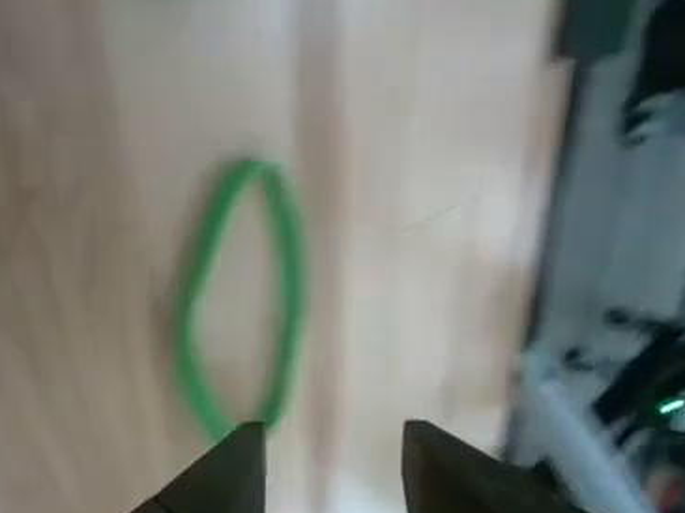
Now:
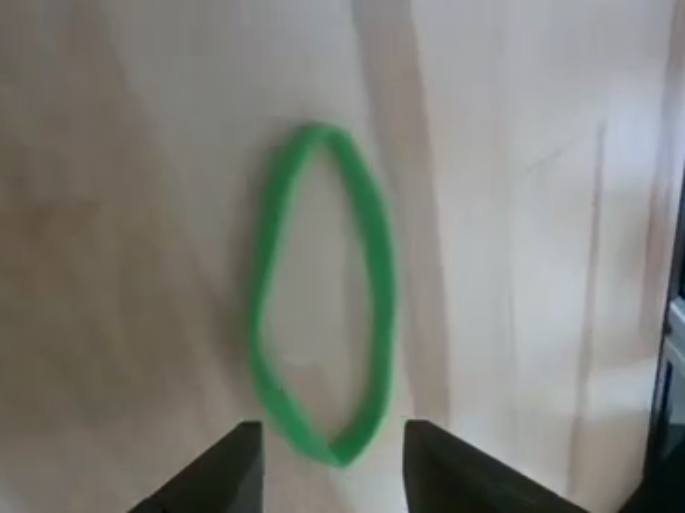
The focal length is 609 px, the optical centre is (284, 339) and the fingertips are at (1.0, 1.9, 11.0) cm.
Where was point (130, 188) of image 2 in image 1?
[101, 189]
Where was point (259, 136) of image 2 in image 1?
[209, 162]
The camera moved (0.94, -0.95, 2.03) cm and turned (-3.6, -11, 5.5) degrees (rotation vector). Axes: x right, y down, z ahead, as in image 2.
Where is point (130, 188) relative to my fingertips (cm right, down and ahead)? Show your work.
Same point in image 1: (101, 189)
Lens distortion: small
Corrected for the turn = (101, 189) rotated by (3.6, 11, -5.5) degrees = (206, 167)
Shift in x = 206 - 130 = 76 px
Pixels from centre = 206 - 284 = -78 px
Depth = (focal length * move right - pixels from centre * move ahead) / shift = (609 * 0.94 - (-78) * 2.03) / 76 = (572.46 - (-158.34)) / 76 = 730.8 / 76 = 9.6 cm
Right of the camera = (x - centre x) * depth / focal length = (130 - 284) * 9.6 / 609 = -2.4 cm
Down from the camera = (y - centre y) * depth / focal length = (188 - 339) * 9.6 / 609 = -2.4 cm
From the fingertips = (right, down, depth) - fingertips = (-2.4, -2.4, 9.6) - (1.0, 1.9, 11.0) = (-3.4, -4.3, -1.4) cm
Between the fingers? no
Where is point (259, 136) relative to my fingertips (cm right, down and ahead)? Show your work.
Same point in image 1: (209, 162)
Lens distortion: small
Corrected for the turn = (209, 162) rotated by (3.6, 11, -5.5) degrees = (307, 124)
Shift in x = 307 - 259 = 48 px
Pixels from centre = 307 - 284 = 23 px
Depth = (focal length * move right - pixels from centre * move ahead) / shift = (609 * 0.94 - 23 * 2.03) / 48 = (572.46 - 46.69) / 48 = 525.77 / 48 = 11.0 cm
Right of the camera = (x - centre x) * depth / focal length = (259 - 284) * 11.0 / 609 = -0.5 cm
Down from the camera = (y - centre y) * depth / focal length = (136 - 339) * 11.0 / 609 = -3.7 cm
From the fingertips = (right, down, depth) - fingertips = (-0.5, -3.7, 11.0) - (1.0, 1.9, 11.0) = (-1.5, -5.6, 0.0) cm
Between the fingers? no
